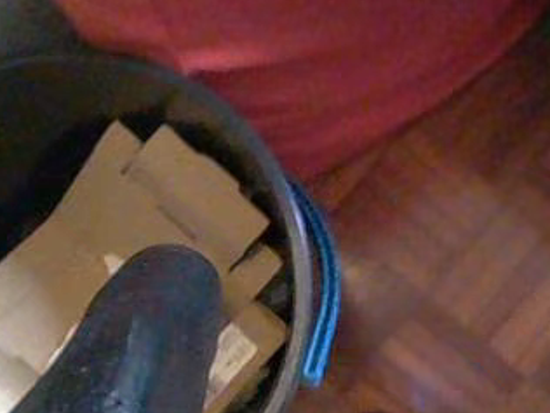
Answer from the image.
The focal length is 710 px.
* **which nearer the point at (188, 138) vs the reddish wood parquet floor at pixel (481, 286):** point at (188, 138)
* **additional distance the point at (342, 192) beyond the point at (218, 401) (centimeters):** 20.9
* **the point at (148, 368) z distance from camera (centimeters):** 7.2
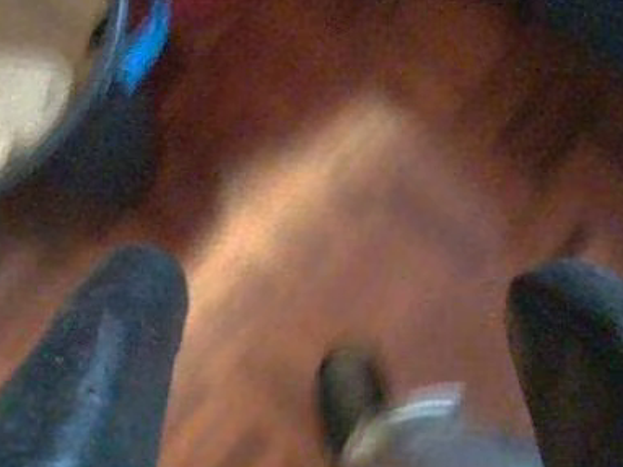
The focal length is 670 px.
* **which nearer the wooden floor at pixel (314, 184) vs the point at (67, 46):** point at (67, 46)
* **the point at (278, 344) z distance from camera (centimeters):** 65.8
